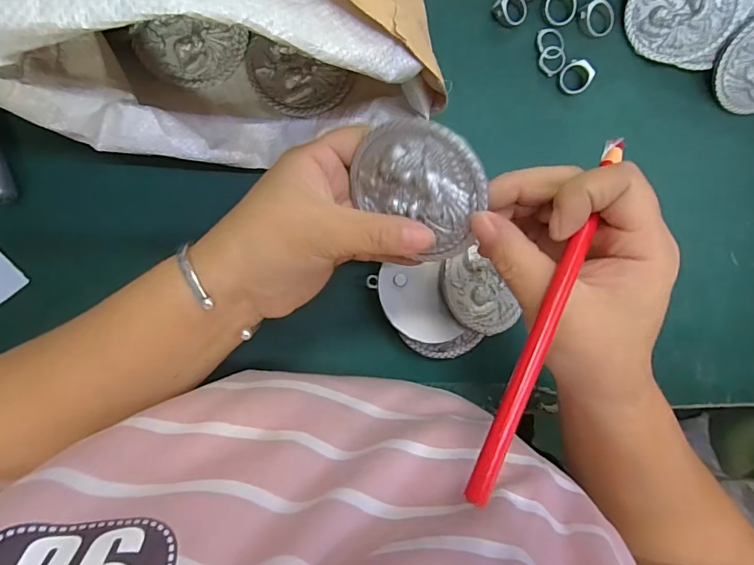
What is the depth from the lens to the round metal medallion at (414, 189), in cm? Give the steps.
Edges: (421, 118), (422, 260)
True size across the view ≈ 7.0 cm
Size in the image = √((422 − 421)² + (260 − 118)²) = 142 px
Focal length ≈ 450 px
Depth = focal length × true size ÷ size in the image = 450 × 7.0 ÷ 142 = 22.2 cm
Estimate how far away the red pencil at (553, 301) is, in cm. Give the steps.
Edges: (620, 140), (473, 504)
True size across the view ≈ 16.2 cm
Size in the image = √((620 − 473)² + (504 − 140)²) = 393 px
Depth = focal length × true size ÷ size in the image = 450 × 16.2 ÷ 393 = 18.5 cm
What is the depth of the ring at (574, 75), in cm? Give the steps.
Edges: (558, 77), (594, 77)
True size across the view ≈ 2.8 cm
Size in the image = 594 − 558 = 36 px
Depth = focal length × true size ÷ size in the image = 450 × 2.8 ÷ 36 = 35.0 cm
